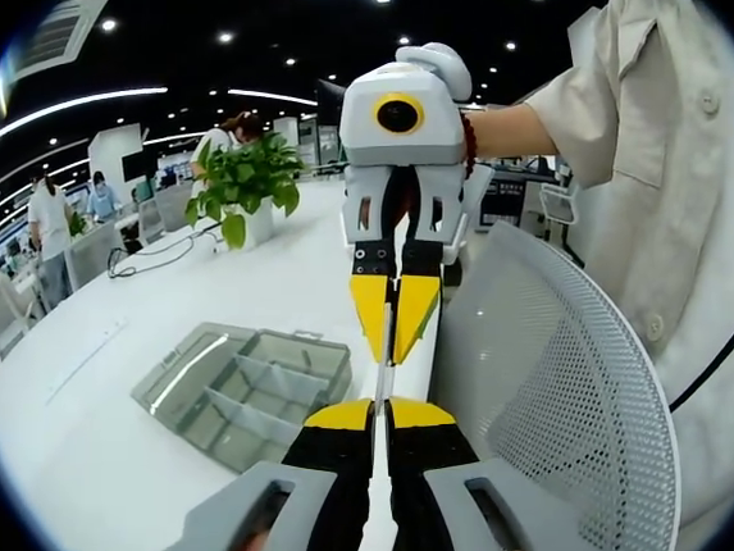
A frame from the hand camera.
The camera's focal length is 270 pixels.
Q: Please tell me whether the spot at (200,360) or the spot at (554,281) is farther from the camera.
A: the spot at (200,360)
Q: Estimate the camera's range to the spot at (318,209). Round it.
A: 106 cm
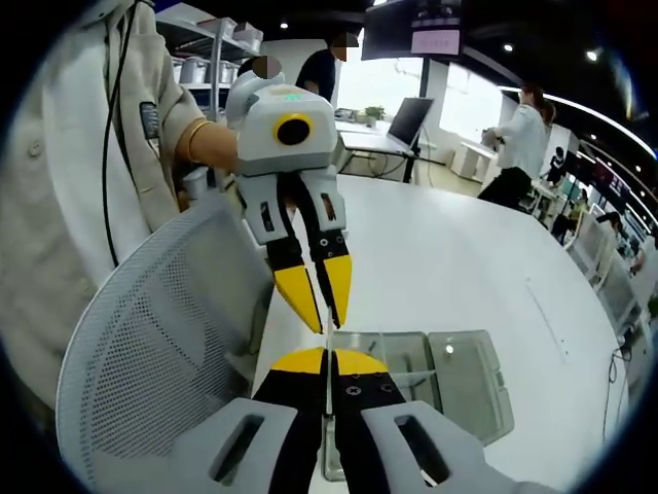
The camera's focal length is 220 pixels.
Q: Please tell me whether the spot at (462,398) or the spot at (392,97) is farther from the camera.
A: the spot at (392,97)
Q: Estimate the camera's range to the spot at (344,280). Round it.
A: 15 cm
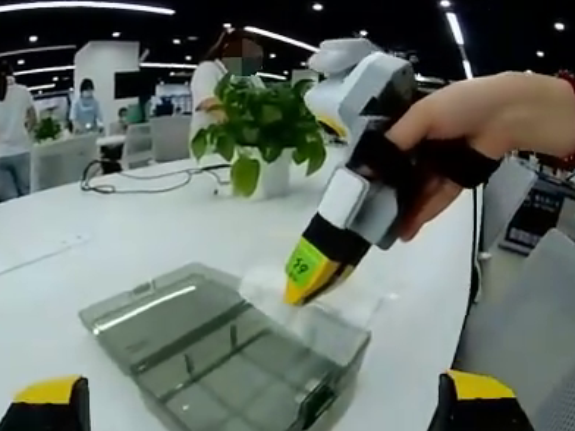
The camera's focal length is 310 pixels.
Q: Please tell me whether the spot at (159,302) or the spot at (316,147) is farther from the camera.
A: the spot at (316,147)
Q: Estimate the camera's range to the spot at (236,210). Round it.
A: 68 cm
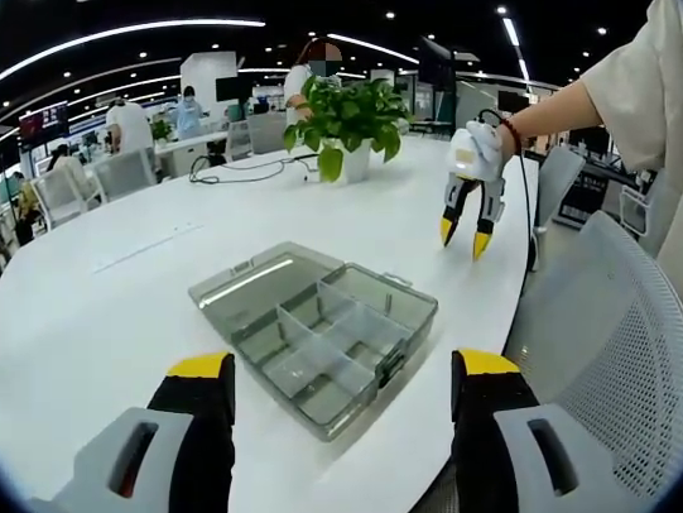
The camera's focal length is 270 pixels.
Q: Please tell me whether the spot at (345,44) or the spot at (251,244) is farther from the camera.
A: the spot at (345,44)
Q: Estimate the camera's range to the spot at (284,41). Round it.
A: 412 cm
